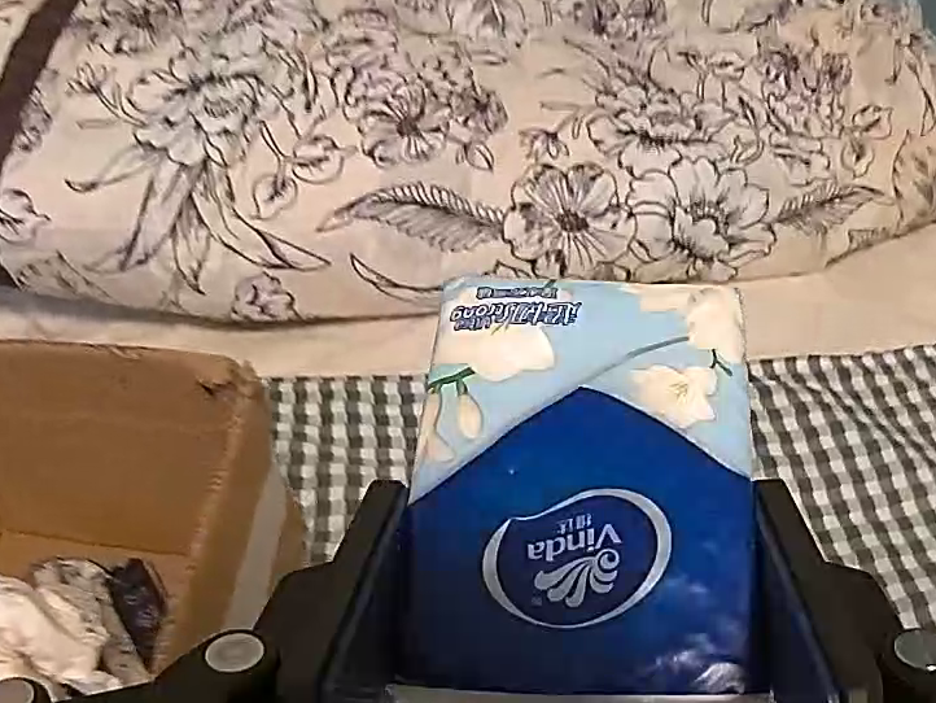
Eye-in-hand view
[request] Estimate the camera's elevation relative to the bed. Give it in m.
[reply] approximately 0.365 m
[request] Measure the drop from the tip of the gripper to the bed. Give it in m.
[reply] approximately 0.263 m
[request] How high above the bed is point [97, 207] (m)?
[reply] approximately 0.120 m
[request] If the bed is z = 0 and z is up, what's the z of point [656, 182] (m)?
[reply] approximately 0.089 m
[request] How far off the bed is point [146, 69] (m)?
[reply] approximately 0.195 m
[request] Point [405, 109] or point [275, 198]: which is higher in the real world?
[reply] point [405, 109]
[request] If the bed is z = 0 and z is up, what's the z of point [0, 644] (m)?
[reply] approximately 0.089 m
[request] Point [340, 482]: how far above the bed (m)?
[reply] approximately 0.000 m
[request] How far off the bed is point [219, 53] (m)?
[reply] approximately 0.193 m
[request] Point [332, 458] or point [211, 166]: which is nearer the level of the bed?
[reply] point [332, 458]
